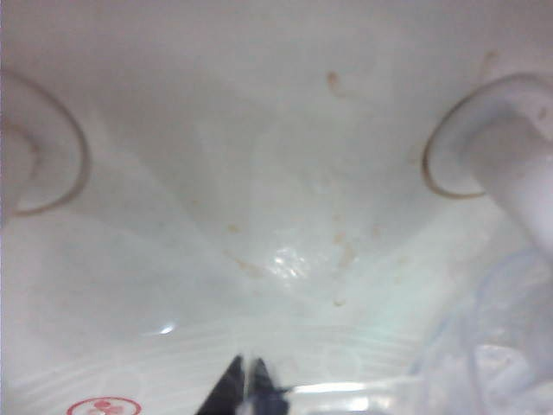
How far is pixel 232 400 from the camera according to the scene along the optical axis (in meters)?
0.08

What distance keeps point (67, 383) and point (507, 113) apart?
0.14 meters

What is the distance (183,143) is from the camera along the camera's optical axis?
0.07m

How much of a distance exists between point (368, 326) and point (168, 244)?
7.9cm

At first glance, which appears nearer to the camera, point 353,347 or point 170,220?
point 170,220

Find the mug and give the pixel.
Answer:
(497, 337)

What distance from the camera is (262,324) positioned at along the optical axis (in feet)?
0.40

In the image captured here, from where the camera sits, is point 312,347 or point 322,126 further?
point 312,347

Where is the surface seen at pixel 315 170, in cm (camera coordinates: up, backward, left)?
(0.8, -8.6, -0.7)

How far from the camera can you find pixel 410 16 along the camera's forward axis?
0.221 ft

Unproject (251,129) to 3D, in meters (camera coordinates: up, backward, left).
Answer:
(0.015, -0.076, 0.006)

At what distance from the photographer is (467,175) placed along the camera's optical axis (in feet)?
0.31

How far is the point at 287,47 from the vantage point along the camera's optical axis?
67 mm

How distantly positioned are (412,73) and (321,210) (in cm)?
3.6

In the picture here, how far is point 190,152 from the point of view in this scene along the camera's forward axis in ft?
0.25

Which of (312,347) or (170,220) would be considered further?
(312,347)

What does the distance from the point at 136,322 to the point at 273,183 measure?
5.9 cm

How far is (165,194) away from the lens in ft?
0.27
